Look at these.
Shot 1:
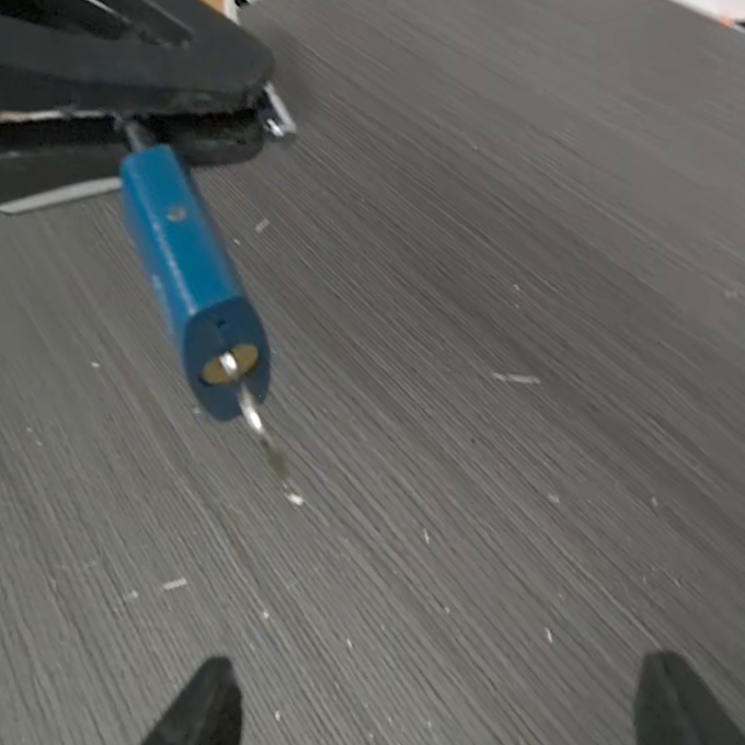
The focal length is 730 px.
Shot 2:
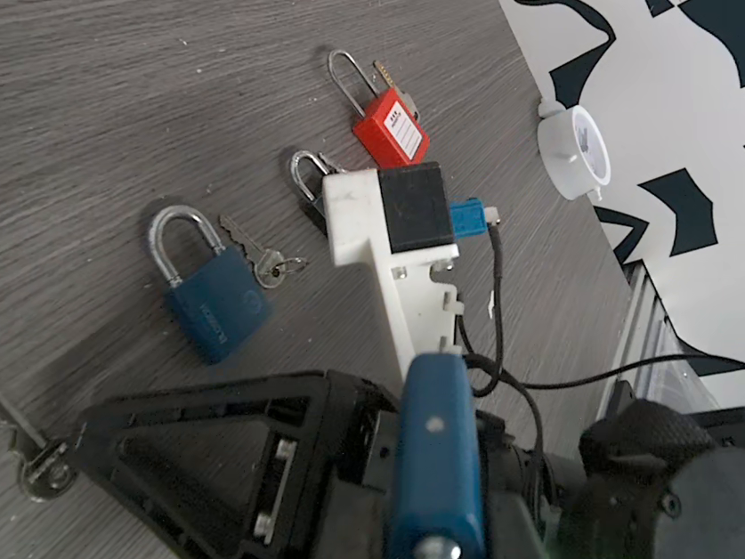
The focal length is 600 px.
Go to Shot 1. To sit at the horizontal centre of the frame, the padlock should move right.
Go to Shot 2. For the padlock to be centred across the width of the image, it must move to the right.
